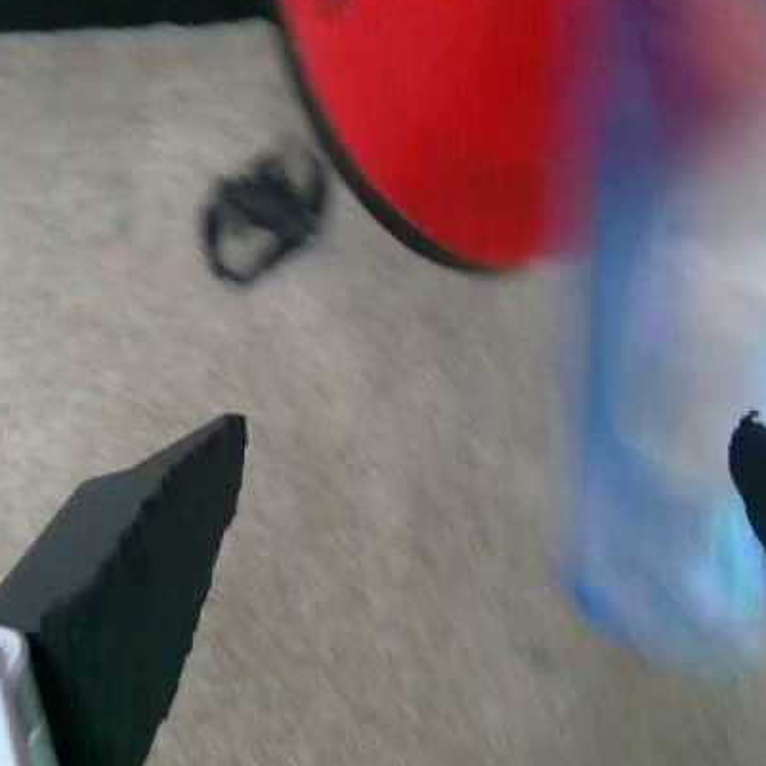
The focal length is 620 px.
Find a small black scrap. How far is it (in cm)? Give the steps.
Position in the image: (260, 212)
Edges: (204, 251), (323, 172)
Size in the image = sqrt((323 - 204)^2 + (251 - 172)^2) = 143 px
Physical size ≈ 9.3 cm
Distance from the camera = focal length * physical size / size in the image = 620 * 9.3 / 143 = 40.3 cm
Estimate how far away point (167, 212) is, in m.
0.404
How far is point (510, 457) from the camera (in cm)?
39.0
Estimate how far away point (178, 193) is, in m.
0.409
